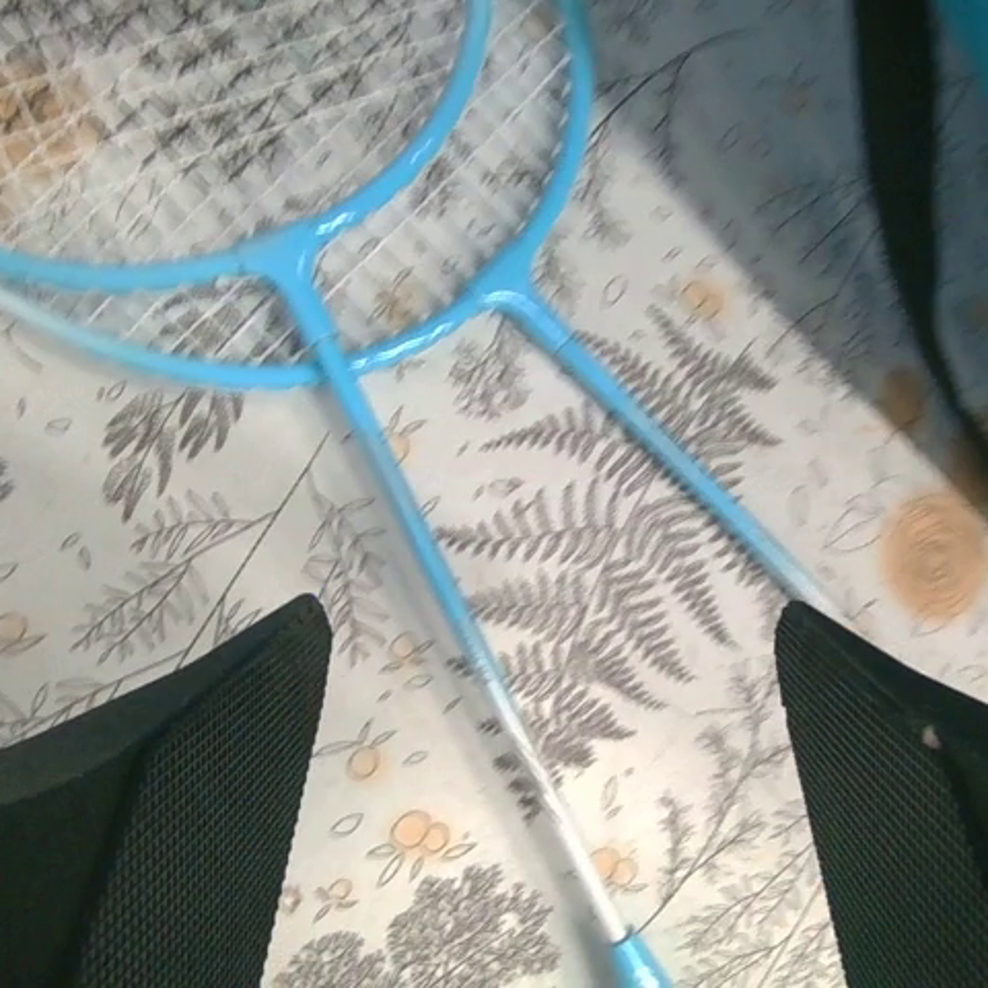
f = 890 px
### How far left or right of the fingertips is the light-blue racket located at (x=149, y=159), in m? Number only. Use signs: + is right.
-0.109

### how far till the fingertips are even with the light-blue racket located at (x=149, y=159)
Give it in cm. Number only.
13.7

